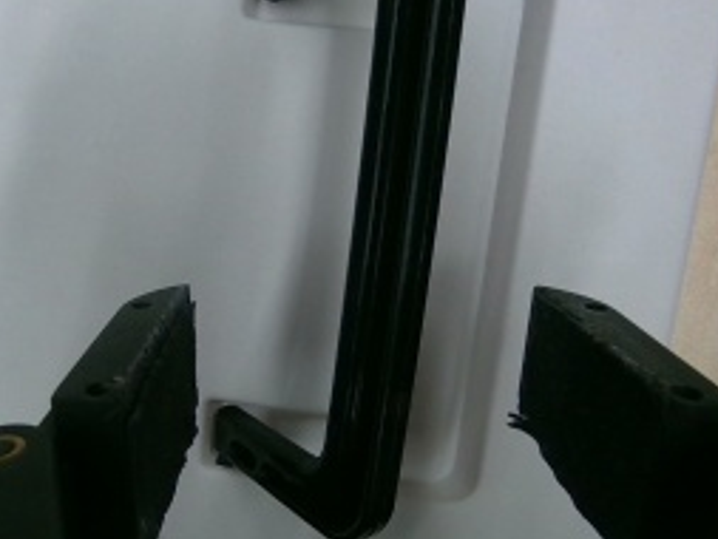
**If you measured from the camera, would the lid handle near (x=401, y=234) or pixel (x=217, y=219) be closer?**
lid handle near (x=401, y=234)

**If you measured from the camera, would pixel (x=577, y=452) or pixel (x=486, y=12) be closer?**
pixel (x=577, y=452)

**How far is pixel (x=577, y=452) from pixel (x=713, y=55) (inches)?**
3.5

**Checking: how far is pixel (x=713, y=55) from my camera right now (inches)?**
5.1

**How far away from the viewer does pixel (x=716, y=26) sit (inches)?**
5.1

**Guess how far pixel (x=26, y=7) is from the lens. (in inches)**
5.0

**Pixel (x=486, y=12) is how far from the lid handle near (x=401, y=234) (inches)?**
2.3

**Would you say pixel (x=32, y=131) sits under 8 inches away from the camera? Write 1 for yes and 0 for no.**
1

